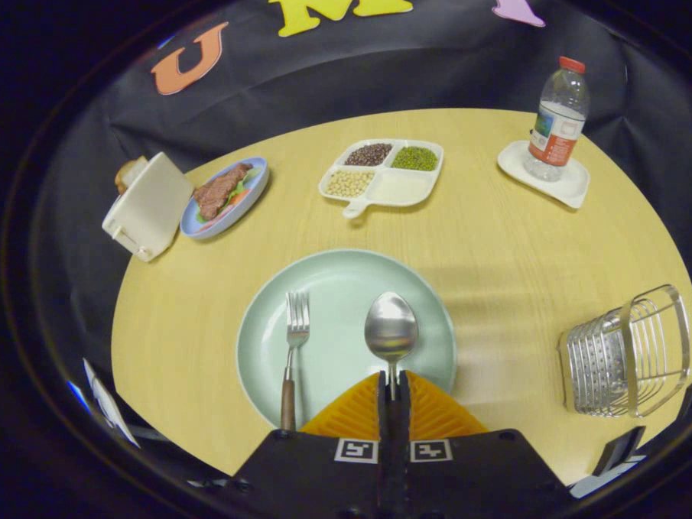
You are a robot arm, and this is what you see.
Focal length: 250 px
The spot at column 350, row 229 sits 294 mm from the camera.
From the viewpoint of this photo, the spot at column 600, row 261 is 169 mm away.
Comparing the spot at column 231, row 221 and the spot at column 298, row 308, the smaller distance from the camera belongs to the spot at column 298, row 308.
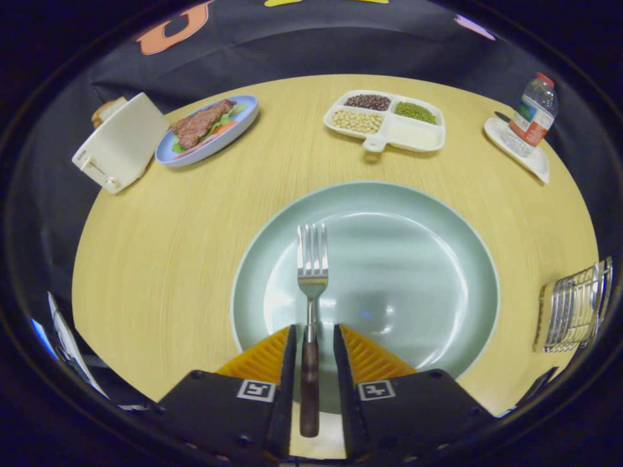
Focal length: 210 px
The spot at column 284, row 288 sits 156 mm from the camera.
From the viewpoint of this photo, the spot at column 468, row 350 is 98 mm away.
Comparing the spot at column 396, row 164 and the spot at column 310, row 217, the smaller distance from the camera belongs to the spot at column 310, row 217.
